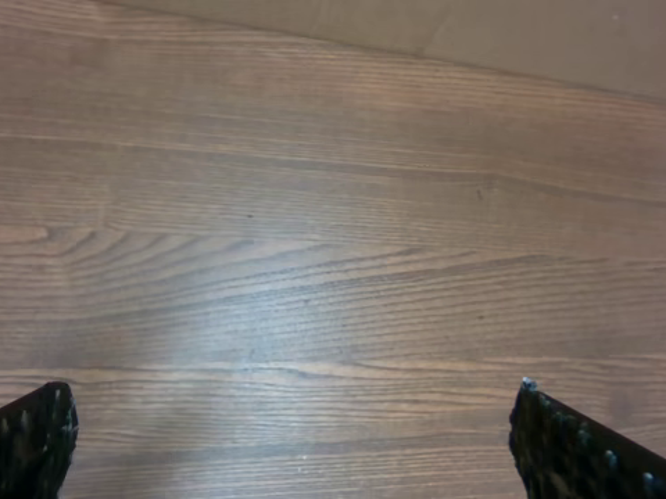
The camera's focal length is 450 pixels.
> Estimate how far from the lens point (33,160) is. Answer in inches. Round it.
16 in
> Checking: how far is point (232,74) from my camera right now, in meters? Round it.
0.49 m
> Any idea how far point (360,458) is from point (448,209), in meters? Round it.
0.29 m
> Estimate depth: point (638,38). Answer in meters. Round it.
0.59 m
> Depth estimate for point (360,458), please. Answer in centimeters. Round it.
42 cm
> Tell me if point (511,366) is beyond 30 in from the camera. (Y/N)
N
